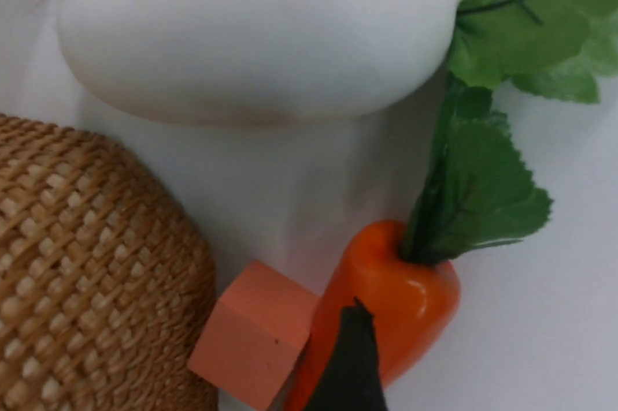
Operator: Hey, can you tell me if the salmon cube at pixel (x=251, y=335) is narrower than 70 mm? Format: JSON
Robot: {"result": true}
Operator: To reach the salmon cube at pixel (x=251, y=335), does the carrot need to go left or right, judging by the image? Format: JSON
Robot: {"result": "left"}
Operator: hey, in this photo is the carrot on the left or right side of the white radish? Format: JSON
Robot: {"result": "right"}
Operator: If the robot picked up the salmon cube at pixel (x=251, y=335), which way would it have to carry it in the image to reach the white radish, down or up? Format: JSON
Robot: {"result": "up"}
